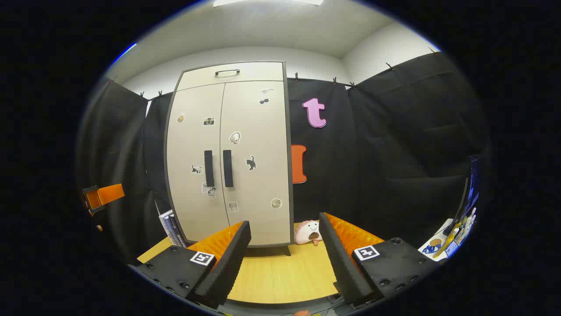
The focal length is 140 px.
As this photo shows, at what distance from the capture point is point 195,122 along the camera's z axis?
493 mm

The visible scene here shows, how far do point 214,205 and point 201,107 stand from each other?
47.8 cm

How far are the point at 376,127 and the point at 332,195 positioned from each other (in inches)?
27.19

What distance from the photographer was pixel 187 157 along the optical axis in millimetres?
494

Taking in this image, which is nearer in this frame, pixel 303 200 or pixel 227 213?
pixel 227 213

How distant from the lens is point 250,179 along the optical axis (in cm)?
53.1

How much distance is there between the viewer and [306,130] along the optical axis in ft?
3.365

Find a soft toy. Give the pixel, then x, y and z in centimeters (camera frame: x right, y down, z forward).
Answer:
(308, 233), at (16.0, 47.8, 71.5)

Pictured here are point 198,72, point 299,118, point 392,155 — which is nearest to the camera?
point 198,72

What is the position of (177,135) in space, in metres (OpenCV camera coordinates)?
(-0.458, -0.128, 0.487)

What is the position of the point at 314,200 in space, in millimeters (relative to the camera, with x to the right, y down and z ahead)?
(259, 341, 1027)

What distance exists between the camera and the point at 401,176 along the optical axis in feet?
2.140

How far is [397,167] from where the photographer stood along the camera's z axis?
68.8cm

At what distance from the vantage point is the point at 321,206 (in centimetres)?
102.7

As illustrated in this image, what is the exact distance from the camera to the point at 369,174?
36.00 inches

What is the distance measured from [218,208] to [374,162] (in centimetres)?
103.9

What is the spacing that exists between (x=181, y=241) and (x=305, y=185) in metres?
0.955

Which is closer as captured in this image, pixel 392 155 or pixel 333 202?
pixel 392 155
